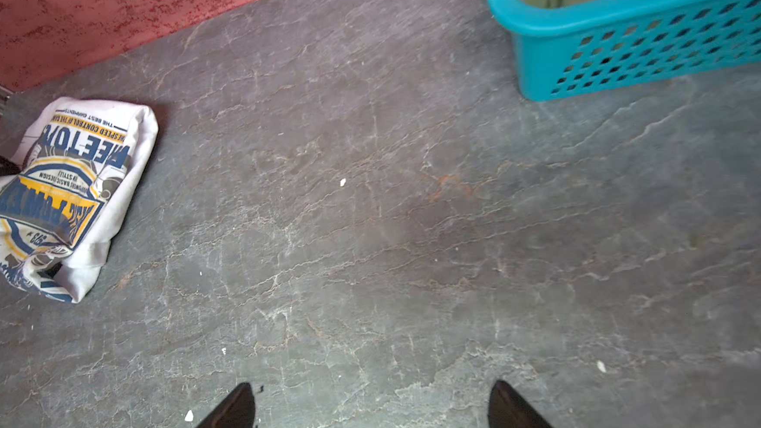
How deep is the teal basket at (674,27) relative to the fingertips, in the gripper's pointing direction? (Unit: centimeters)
12.7 centimeters
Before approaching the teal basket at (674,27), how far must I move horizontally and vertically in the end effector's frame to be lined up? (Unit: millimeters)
right by 171 millimeters, then up by 110 millimeters
